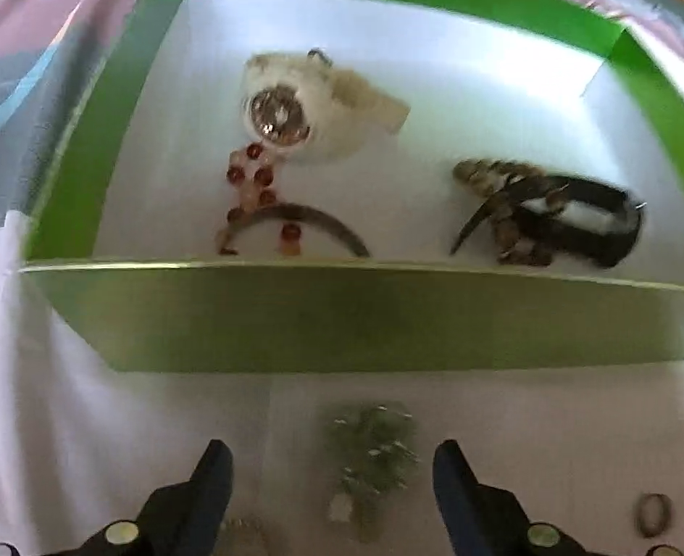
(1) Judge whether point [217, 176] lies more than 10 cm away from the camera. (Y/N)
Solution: Y
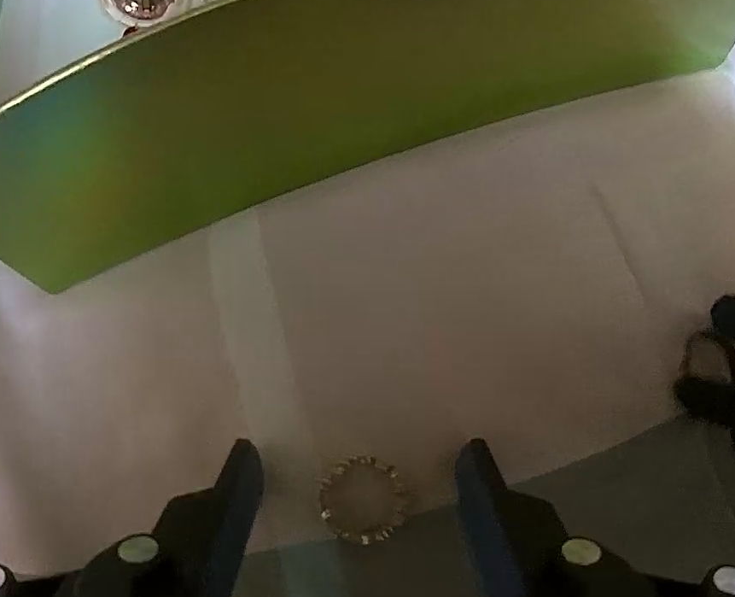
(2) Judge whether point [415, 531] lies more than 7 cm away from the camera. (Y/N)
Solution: Y
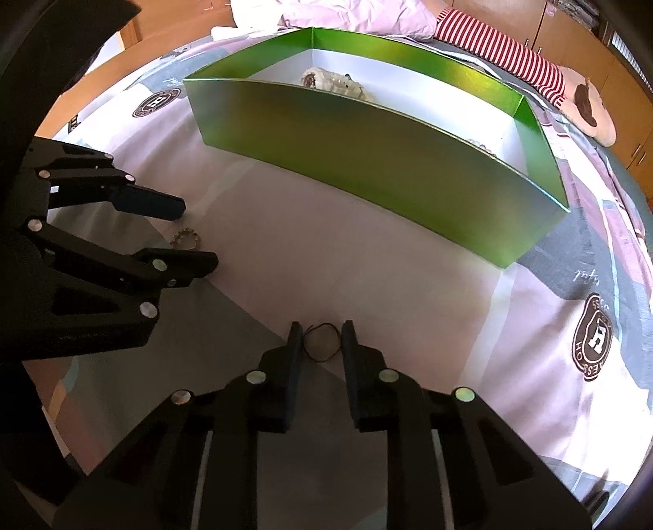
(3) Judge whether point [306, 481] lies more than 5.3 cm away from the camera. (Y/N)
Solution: Y
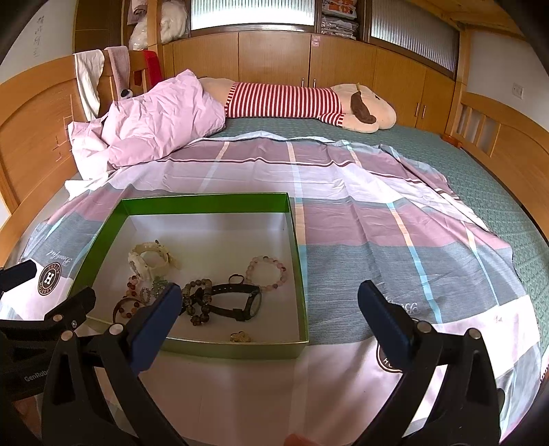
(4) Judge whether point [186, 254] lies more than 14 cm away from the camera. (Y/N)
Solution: Y
